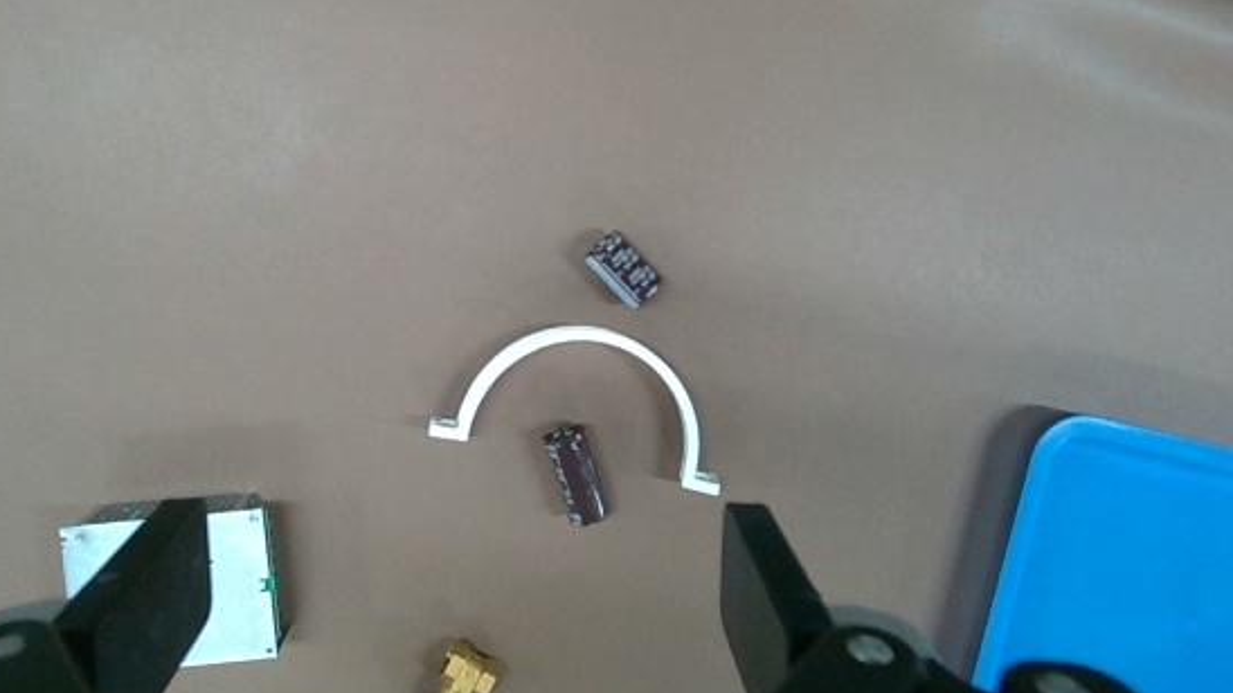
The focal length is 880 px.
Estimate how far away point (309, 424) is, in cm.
59.3
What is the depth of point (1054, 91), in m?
0.611
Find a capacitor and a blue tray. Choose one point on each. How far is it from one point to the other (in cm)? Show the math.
Capacitor: at (565, 446), depth ≈ 57.8 cm
Blue tray: at (1114, 583), depth ≈ 61.7 cm
Offset in the image plane ≈ 40.9 cm
Depth offset = 61.7 - 57.8 = 3.9 cm
Straight-line distance = sqrt(offset in the image plane^2 + depth offset^2) = sqrt(40.9^2 + 3.9^2) = 41.1 cm
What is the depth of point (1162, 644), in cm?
61.9
